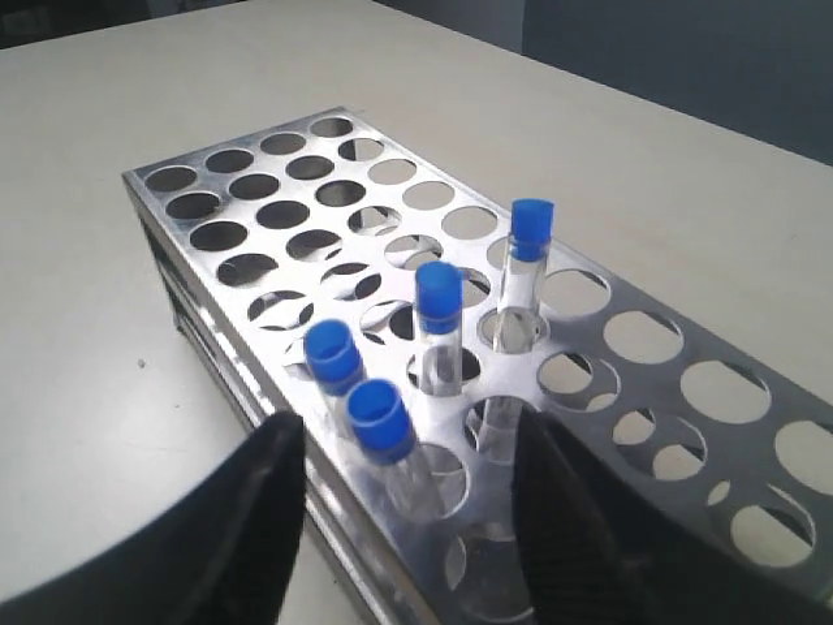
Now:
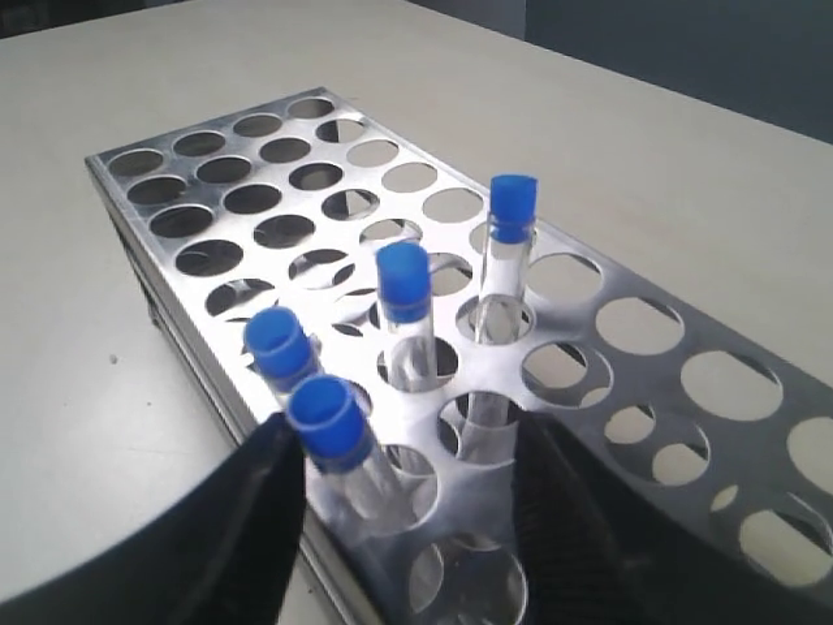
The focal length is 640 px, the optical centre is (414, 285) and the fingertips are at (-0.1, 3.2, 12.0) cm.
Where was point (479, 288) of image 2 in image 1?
[498, 301]
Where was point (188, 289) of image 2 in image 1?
[230, 300]
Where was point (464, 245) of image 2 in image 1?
[481, 260]
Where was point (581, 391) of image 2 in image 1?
[586, 396]
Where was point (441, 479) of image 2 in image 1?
[470, 473]
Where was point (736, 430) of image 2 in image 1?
[729, 432]
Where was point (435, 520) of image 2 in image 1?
[466, 509]
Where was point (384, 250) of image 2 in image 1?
[422, 269]
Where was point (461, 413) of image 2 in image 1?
[478, 415]
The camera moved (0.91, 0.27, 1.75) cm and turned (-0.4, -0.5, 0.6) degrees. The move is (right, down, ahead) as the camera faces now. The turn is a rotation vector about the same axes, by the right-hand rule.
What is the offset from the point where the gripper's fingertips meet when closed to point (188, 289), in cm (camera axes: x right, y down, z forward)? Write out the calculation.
Match in image 1: (230, 300)
Lens distortion: small
With the camera's turn undone = (230, 300) rotated by (0.4, 0.5, -0.6) degrees = (236, 297)
Shift in x = 236 - 188 = 48 px
Pixels from centre = 236 - 414 = -178 px
Depth = (focal length · move right - pixels from centre · move ahead) / shift = (640 · 0.91 - (-178) · 1.75) / 48 = (582.4 - (-311.5)) / 48 = 893.9 / 48 = 18.6 cm
Right of the camera = (x - centre x) · depth / focal length = (188 - 414) · 18.6 / 640 = -6.6 cm
Down from the camera = (y - centre y) · depth / focal length = (289 - 285) · 18.6 / 640 = 0.1 cm
Offset = (right, down, depth) - fingertips = (-6.6, 0.1, 18.6) - (-0.1, 3.2, 12.0) = (-6.5, -3.1, 6.6) cm
Is that point where the fingertips would close? no
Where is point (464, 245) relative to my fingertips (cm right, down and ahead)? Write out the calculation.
Match in image 1: (481, 260)
Lens distortion: small
With the camera's turn undone = (481, 260) rotated by (0.4, 0.5, -0.6) degrees = (486, 255)
Shift in x = 486 - 464 = 22 px
Pixels from centre = 486 - 414 = 72 px
Depth = (focal length · move right - pixels from centre · move ahead) / shift = (640 · 0.91 - 72 · 1.75) / 22 = (582.4 - 126) / 22 = 456.4 / 22 = 20.7 cm
Right of the camera = (x - centre x) · depth / focal length = (464 - 414) · 20.7 / 640 = 1.6 cm
Down from the camera = (y - centre y) · depth / focal length = (245 - 285) · 20.7 / 640 = -1.3 cm
Offset = (right, down, depth) - fingertips = (1.6, -1.3, 20.7) - (-0.1, 3.2, 12.0) = (1.7, -4.5, 8.7) cm
Is that point where the fingertips would close? no
